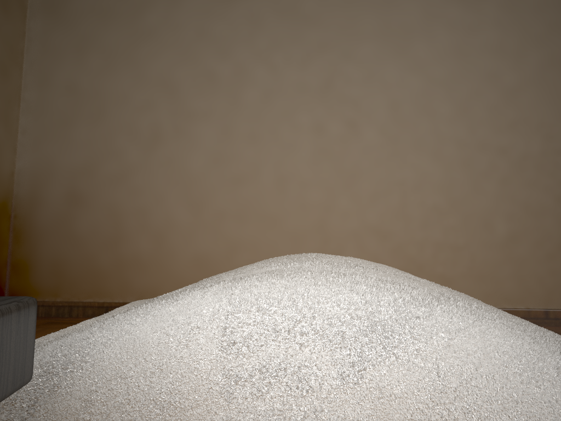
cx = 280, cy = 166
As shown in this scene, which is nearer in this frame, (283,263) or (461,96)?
(283,263)

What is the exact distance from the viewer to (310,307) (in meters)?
0.37

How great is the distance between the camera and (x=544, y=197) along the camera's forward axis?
2976mm

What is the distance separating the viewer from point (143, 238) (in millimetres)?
3155

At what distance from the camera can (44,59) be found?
338 centimetres

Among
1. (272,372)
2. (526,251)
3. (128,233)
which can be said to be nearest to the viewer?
(272,372)

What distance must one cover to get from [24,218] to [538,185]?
10.9 feet

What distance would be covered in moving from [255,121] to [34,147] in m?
1.53

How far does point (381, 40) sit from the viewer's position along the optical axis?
319 centimetres

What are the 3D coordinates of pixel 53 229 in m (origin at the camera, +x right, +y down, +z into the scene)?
(-1.51, 0.42, 3.22)

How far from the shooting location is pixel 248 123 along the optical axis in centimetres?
320

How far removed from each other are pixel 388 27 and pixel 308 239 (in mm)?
1486

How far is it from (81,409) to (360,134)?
2.87 meters

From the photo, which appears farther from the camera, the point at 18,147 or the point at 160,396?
the point at 18,147

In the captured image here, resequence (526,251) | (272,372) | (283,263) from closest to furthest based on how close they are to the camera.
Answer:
(272,372) < (283,263) < (526,251)

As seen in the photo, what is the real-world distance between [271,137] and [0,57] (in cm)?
184

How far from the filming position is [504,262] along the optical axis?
9.66 ft

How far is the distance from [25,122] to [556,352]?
359 cm

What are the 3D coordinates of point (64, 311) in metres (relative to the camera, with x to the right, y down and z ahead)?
(-1.40, 0.93, 3.13)

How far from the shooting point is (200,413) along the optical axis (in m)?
0.35

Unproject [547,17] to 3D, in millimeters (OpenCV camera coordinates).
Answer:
(1723, -965, 3121)

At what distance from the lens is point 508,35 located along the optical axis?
3.13m
